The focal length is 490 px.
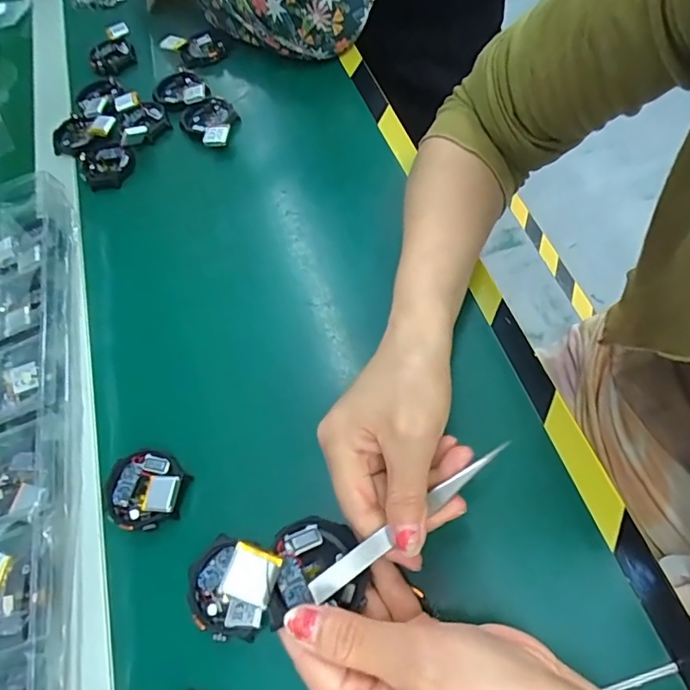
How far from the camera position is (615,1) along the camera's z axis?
0.731 ft

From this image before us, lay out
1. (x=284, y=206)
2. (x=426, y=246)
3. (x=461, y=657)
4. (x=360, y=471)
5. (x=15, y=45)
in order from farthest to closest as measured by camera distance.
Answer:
(x=15, y=45) → (x=284, y=206) → (x=426, y=246) → (x=360, y=471) → (x=461, y=657)

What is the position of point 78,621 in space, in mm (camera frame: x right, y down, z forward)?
(-154, 160, 280)

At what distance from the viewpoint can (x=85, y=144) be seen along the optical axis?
0.466 m

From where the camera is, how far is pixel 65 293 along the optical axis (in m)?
0.400

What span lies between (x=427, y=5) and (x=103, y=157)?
0.393m

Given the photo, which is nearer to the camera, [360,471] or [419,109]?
[360,471]

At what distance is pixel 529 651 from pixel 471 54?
703 mm

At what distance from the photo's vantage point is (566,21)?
0.251 metres

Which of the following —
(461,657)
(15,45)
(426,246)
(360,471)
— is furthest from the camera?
(15,45)

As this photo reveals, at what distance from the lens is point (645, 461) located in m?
0.374

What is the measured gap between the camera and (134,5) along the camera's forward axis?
1.800 ft

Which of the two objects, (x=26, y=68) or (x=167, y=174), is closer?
(x=167, y=174)

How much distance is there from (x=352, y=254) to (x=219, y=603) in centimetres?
26.0

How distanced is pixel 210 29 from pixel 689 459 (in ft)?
1.950

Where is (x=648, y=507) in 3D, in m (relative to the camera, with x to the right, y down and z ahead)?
(0.236, 0.127, 0.376)

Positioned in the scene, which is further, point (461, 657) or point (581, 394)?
point (581, 394)

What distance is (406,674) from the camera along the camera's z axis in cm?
18.0

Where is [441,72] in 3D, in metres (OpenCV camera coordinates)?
(0.126, -0.357, 0.639)

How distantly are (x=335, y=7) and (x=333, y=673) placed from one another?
1.656ft

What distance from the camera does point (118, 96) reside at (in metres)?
0.484

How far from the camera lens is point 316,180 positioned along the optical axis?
450mm

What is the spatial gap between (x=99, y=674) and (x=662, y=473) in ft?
1.299
